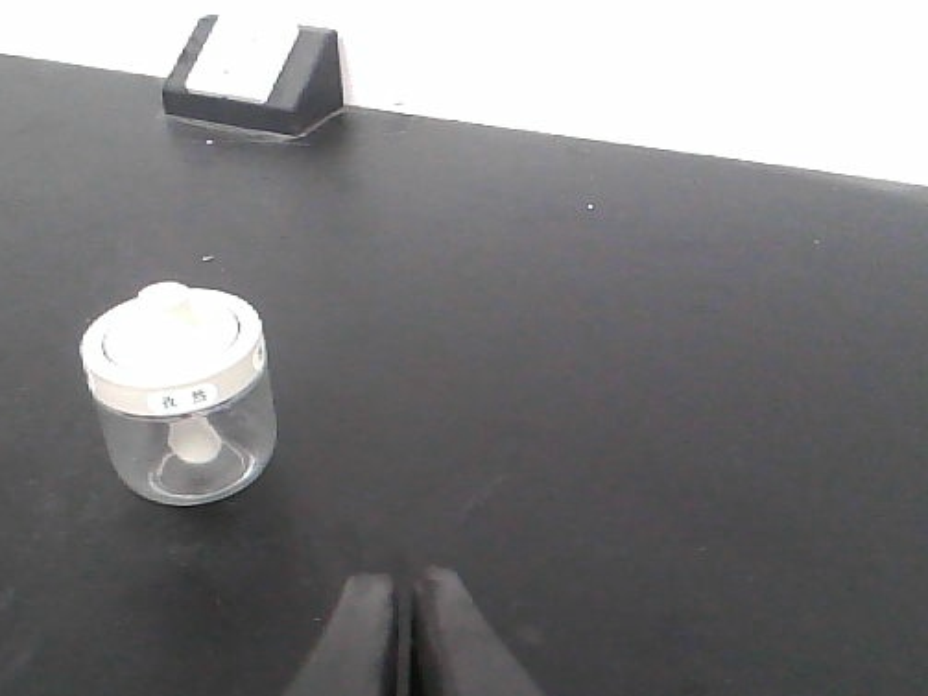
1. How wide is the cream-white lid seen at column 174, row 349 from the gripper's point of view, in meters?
0.080 meters.
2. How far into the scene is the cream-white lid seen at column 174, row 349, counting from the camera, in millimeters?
399 millimeters.
